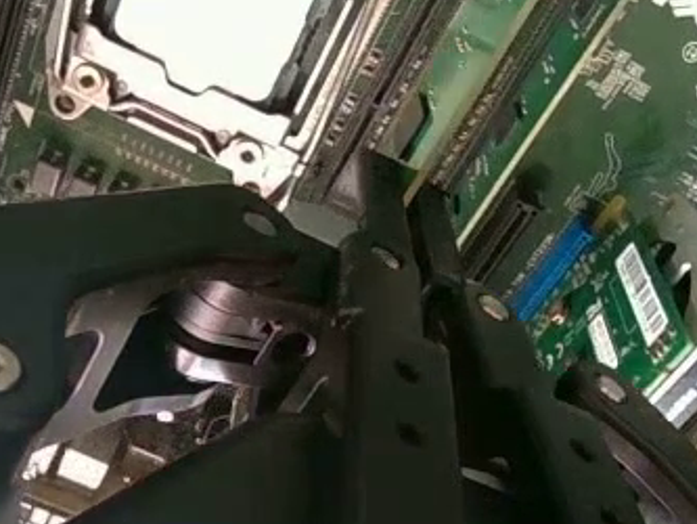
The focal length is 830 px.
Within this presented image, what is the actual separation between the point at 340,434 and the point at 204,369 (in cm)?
3.2

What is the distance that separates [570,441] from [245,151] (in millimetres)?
146

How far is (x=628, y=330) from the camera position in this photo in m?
0.188

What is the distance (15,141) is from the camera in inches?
9.21

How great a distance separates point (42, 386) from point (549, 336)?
169 millimetres

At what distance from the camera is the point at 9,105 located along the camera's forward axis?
22.8 centimetres

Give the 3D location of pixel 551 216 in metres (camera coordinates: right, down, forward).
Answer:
(0.057, -0.013, 0.233)

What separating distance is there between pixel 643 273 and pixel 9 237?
0.147 m

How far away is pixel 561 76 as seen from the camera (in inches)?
7.15

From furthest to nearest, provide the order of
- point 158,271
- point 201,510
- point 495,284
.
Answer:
point 495,284 → point 158,271 → point 201,510

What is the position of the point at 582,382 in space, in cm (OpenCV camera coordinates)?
(3.4, 1.8, 12.3)

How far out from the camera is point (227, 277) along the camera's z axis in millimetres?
114

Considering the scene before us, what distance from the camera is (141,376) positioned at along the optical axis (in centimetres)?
10.7

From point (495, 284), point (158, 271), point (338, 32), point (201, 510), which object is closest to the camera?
point (201, 510)

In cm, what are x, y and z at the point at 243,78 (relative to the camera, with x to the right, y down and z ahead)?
(-2.7, -4.7, 21.1)

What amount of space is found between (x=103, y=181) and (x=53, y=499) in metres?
0.104

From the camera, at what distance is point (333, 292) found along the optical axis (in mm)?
121

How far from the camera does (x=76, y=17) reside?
0.688 feet

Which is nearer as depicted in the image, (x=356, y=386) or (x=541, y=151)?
(x=356, y=386)

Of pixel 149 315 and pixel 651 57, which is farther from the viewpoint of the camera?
pixel 651 57

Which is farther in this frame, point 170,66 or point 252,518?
point 170,66

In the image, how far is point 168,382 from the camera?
109 millimetres

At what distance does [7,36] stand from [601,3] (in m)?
0.149
